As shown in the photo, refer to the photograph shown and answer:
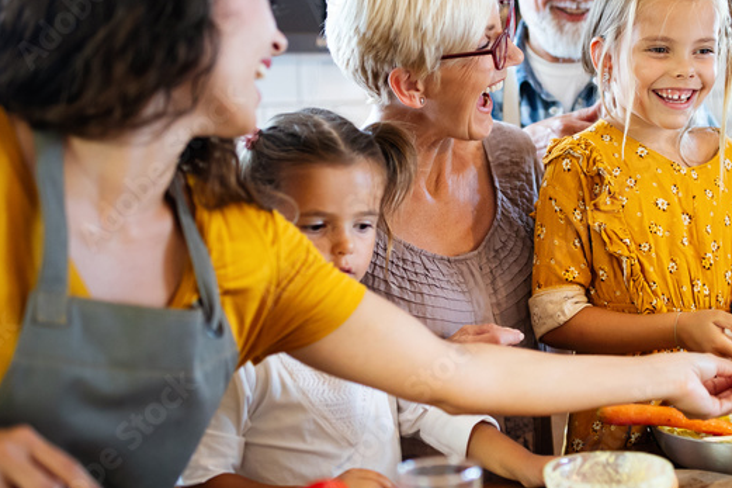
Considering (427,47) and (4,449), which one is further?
(427,47)

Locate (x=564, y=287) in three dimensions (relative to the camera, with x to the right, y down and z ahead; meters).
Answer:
(0.37, 0.08, 2.07)

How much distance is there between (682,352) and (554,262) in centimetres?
40

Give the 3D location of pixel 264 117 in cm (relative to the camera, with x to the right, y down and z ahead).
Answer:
(-32, -40, 361)

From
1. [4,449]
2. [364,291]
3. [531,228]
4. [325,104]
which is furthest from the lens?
[325,104]

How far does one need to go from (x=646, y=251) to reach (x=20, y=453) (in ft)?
4.40

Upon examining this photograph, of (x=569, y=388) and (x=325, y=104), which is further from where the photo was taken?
(x=325, y=104)

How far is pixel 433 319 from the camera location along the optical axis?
2.09 meters

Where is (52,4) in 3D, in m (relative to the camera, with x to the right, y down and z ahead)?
(-0.33, -0.26, 1.23)

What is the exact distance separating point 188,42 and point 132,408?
413 millimetres

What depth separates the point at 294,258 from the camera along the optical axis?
4.83 feet

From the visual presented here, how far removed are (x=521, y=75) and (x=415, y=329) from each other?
6.22ft

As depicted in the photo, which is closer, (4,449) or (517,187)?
(4,449)

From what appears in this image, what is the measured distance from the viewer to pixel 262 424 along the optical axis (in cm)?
185

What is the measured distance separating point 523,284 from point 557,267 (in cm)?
14

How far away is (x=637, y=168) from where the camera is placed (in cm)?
214

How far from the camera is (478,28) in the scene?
2.11 metres

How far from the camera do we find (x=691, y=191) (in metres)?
2.14

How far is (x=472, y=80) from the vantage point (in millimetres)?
2097

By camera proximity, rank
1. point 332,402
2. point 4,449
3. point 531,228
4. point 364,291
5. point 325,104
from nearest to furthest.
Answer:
1. point 4,449
2. point 364,291
3. point 332,402
4. point 531,228
5. point 325,104

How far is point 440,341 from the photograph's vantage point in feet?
5.04

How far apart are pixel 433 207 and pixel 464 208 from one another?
0.24 ft

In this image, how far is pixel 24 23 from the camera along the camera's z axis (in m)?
1.25
